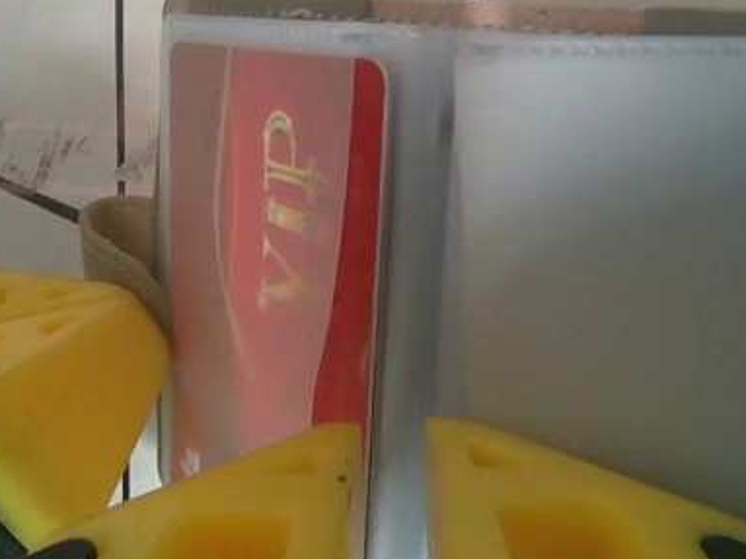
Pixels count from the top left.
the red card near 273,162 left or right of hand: left
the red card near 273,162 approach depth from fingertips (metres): 0.03
